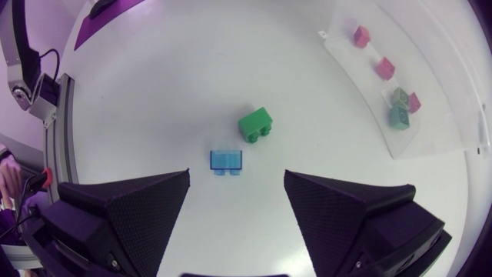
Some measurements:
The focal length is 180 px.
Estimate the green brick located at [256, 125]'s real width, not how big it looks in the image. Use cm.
Looks like 3.5 centimetres.

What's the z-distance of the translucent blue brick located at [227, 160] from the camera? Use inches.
Depth: 6.7 inches.

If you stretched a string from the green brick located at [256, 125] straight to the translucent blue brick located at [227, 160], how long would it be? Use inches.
I get 1.8 inches.

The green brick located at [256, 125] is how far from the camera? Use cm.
Approximately 17.8 centimetres.

